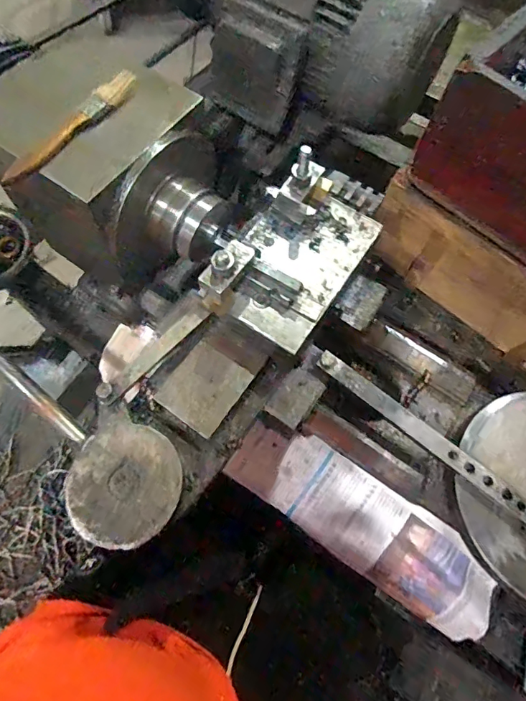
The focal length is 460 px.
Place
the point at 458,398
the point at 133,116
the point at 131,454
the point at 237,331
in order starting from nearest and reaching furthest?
the point at 131,454 < the point at 237,331 < the point at 458,398 < the point at 133,116

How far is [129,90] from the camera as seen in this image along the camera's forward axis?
39.9 centimetres

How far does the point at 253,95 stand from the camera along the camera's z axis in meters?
0.56

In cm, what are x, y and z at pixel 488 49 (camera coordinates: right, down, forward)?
(21.3, -28.5, 41.1)

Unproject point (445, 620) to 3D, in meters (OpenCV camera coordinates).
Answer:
(0.197, 0.287, 0.536)

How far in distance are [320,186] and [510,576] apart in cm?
40.7

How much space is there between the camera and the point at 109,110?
1.294 feet

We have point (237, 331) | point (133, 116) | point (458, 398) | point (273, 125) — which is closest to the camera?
point (237, 331)

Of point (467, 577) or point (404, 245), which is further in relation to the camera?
point (404, 245)

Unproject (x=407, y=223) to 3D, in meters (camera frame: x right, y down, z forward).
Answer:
(0.186, -0.165, 0.582)

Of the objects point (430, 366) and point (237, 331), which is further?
point (430, 366)

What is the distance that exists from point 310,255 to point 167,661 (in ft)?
1.36

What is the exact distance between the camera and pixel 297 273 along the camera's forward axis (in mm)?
457

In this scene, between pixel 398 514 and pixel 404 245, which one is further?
pixel 404 245

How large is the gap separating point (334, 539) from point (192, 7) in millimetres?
737

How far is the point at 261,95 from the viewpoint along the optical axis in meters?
0.56

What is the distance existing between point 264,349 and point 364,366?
0.13 meters

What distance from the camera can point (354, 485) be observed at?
21.80 inches

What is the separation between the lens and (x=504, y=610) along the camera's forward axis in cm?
54.4

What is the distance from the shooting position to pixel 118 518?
401 millimetres

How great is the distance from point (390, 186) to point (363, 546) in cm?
43.0

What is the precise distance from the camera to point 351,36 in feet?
1.71

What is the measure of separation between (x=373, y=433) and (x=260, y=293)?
19.4 centimetres
